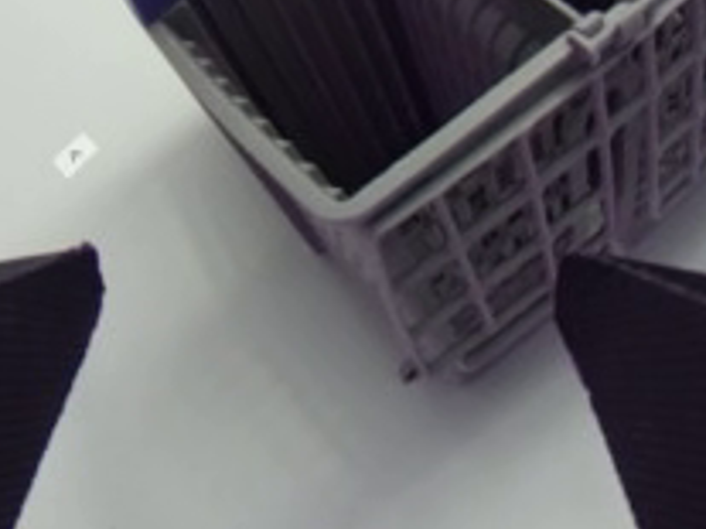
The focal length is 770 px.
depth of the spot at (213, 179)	279 millimetres
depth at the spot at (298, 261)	255 millimetres
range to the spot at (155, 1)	187 millimetres
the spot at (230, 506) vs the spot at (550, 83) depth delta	87 millimetres
